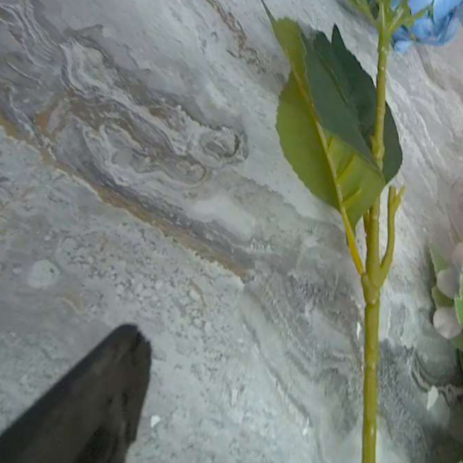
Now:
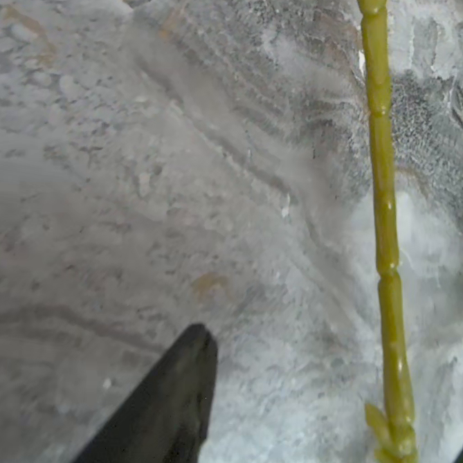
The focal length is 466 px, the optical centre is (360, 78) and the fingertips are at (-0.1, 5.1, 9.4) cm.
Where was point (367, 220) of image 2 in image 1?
[355, 448]
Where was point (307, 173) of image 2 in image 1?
[320, 405]
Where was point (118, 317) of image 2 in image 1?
out of view
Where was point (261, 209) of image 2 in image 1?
[292, 426]
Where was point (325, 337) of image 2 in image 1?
out of view
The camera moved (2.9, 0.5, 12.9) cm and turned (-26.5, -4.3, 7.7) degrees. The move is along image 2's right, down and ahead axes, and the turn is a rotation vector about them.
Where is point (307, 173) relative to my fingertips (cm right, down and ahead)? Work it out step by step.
Match in image 1: (320, 405)
Lens distortion: small
With the camera's turn undone = (320, 405) rotated by (26.5, 4.3, -7.7) degrees = (383, 148)
Disparity in x = 383 − 307 = 76 px
Pixels from centre = 383 − 360 = 23 px
Depth = (focal length × move right − pixels from centre × move ahead) ÷ disparity = (466 × 2.9 − 23 × 12.9) ÷ 76 = (1351.4 − 296.7) ÷ 76 = 1054.7 ÷ 76 = 13.9 cm
Right of the camera ≈ -1.6 cm
Down from the camera ≈ 2.6 cm
Offset = (right, down, depth) − fingertips = (-1.6, 2.6, 13.9) − (-0.1, 5.1, 9.4) = (-1.5, -2.5, 4.5) cm
Between the fingers? no
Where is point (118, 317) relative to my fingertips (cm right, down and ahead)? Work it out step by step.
Match in image 1: out of view, so can't triangulate
Estimated depth ≈ 11.4 cm
Right of the camera ≈ -5.9 cm
Down from the camera ≈ 5.4 cm
Offset = (right, down, depth) − fingertips = (-5.9, 5.4, 11.4) − (-0.1, 5.1, 9.4) = (-5.8, 0.3, 2.0) cm
Between the fingers? no
